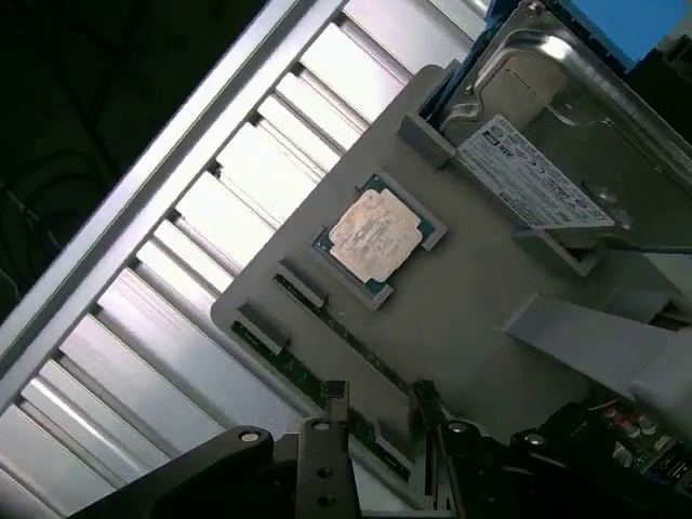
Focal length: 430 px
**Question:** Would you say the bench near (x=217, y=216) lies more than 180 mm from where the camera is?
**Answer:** Yep.

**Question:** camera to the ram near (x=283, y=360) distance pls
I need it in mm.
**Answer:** Roughly 247 mm.

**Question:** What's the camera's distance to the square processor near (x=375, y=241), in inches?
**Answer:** Close to 9.5 in.

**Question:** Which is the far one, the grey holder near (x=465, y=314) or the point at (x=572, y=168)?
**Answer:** The grey holder near (x=465, y=314) is farther.

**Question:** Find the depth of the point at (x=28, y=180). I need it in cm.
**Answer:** 106.8 cm from the camera.

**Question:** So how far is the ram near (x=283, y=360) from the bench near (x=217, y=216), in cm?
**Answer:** My estimate is 9.8 cm.

